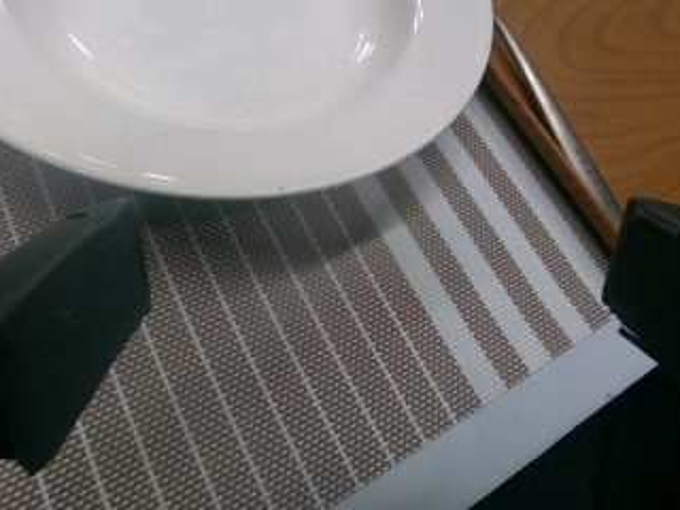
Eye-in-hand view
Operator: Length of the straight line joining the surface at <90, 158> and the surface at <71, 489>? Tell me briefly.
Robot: ~0.091m
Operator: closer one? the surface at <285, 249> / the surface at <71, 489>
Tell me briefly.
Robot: The surface at <71, 489>, it seems.
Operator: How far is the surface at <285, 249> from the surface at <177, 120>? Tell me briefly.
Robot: Looks like 0.063m.
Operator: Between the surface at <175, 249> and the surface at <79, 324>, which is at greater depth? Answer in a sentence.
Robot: The more distant is the surface at <175, 249>.
